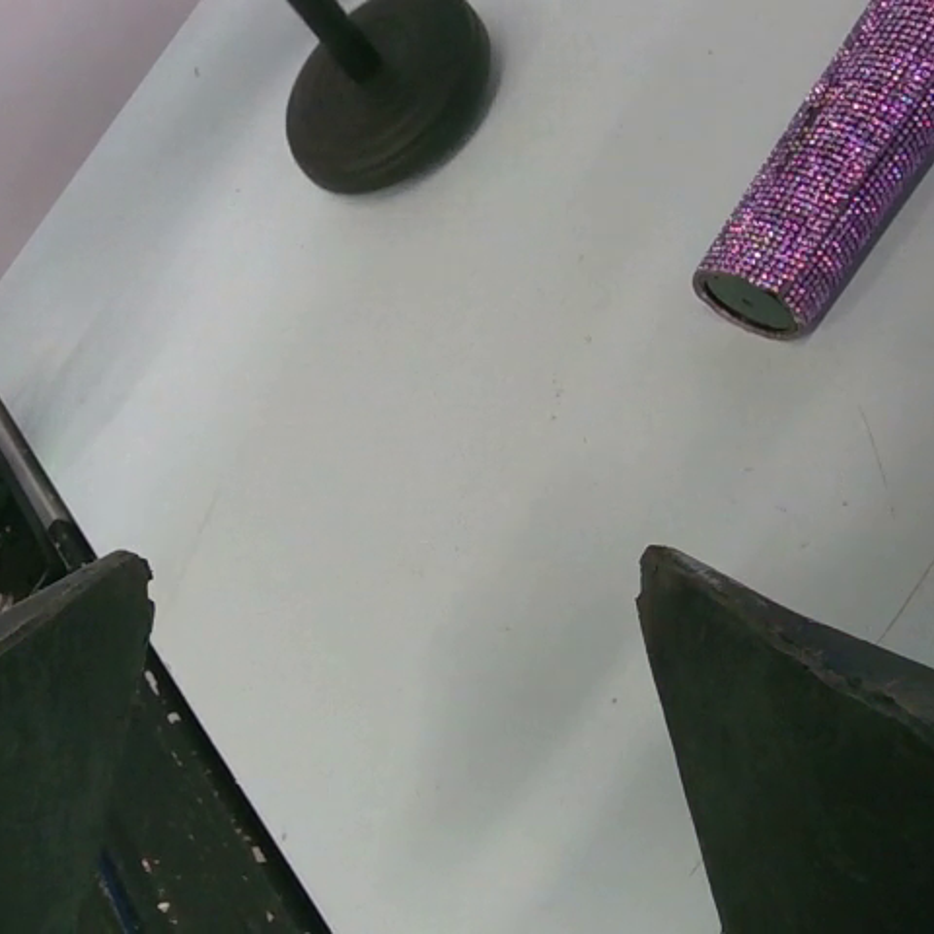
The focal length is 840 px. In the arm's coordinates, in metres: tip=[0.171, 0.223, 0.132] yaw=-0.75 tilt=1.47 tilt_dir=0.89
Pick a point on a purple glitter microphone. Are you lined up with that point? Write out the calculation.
Purple glitter microphone: pixel (925, 49)
Spot straight below the gripper: (652, 718)
Offset right in the picture ≈ 0.119 m
Offset up in the picture ≈ 0.152 m
Picture right, in the arm's axes = (cos(yaw), sin(yaw)) = (cos(-0.75), sin(-0.75)) = (0.732, -0.682)
Picture up, in the arm's axes = (-sin(yaw), cos(yaw)) = (0.682, 0.732)
Move = offset right * picture right + offset up * picture up = 0.119 * (0.732, -0.682) + 0.152 * (0.682, 0.732) = (0.191, 0.030) m
Target = tip + move = (0.171, 0.223) + (0.191, 0.030) = (0.362, 0.253) m
Distance to move = sqrt(0.191^2 + 0.030^2) = 0.193 m
Lined up (within 0.02 m)? 0.193 >= 0.02, so no
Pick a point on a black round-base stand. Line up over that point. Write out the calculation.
Black round-base stand: pixel (386, 106)
Spot straight below the gripper: (652, 718)
Offset right in the picture ≈ -0.067 m
Offset up in the picture ≈ 0.292 m
Picture right, in the arm's axes = (cos(yaw), sin(yaw)) = (cos(-0.75), sin(-0.75)) = (0.732, -0.682)
Picture up, in the arm's axes = (-sin(yaw), cos(yaw)) = (0.682, 0.732)
Move = offset right * picture right + offset up * picture up = -0.067 * (0.732, -0.682) + 0.292 * (0.682, 0.732) = (0.150, 0.259) m
Target = tip + move = (0.171, 0.223) + (0.150, 0.259) = (0.321, 0.482) m
Distance to move = sqrt(0.150^2 + 0.259^2) = 0.299 m
Lined up to begin with (within 0.02 m)? 0.299 >= 0.02, so no
